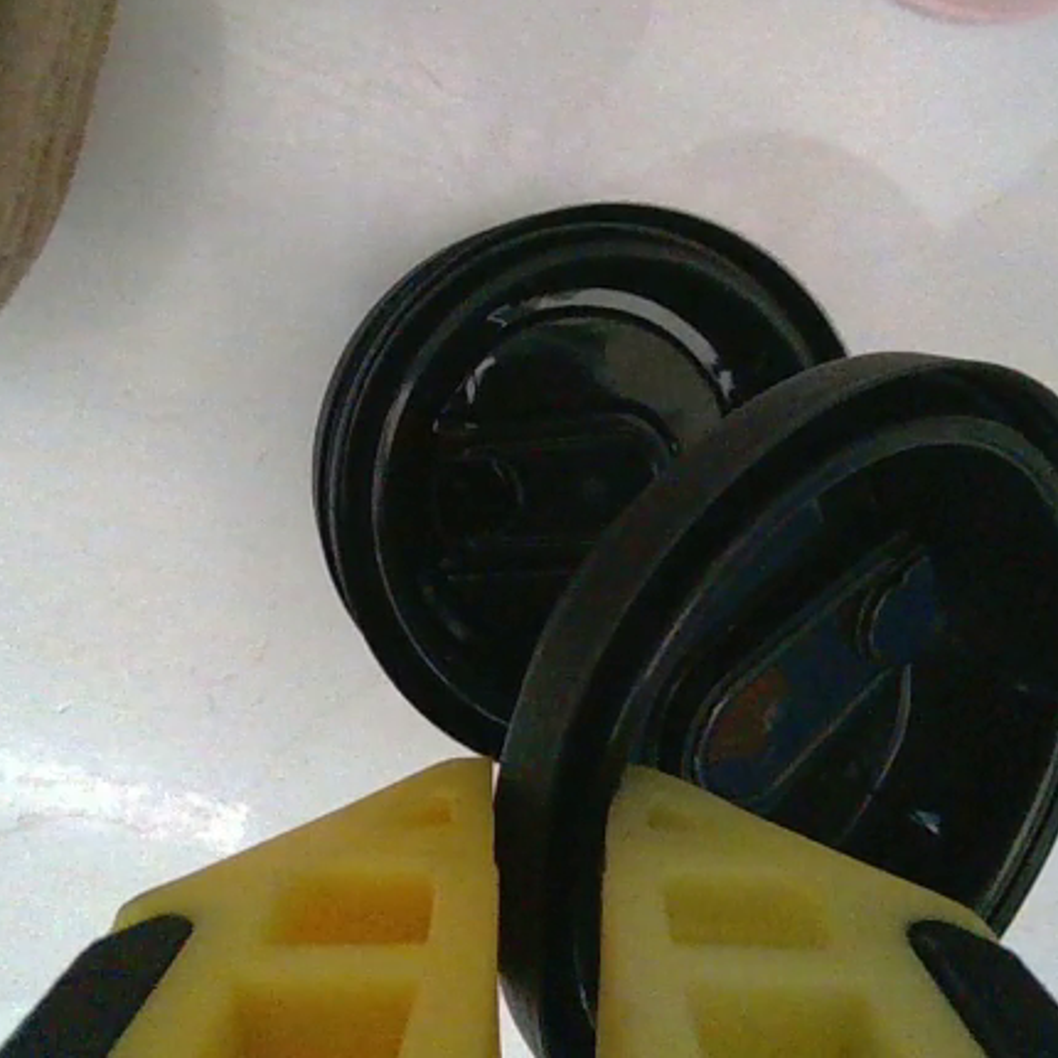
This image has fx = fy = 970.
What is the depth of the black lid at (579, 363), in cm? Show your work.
Physical span ≈ 8.1 cm
Edges: (356, 622), (702, 222)
Span in the image = sqrt((702 - 356)^2 + (622 - 222)^2) = 529 px
Distance from the camera = focal length * physical span / span in the image = 970 * 8.1 / 529 = 14.9 cm
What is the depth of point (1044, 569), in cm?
11.2
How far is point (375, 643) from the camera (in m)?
0.145
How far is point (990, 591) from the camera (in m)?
0.118
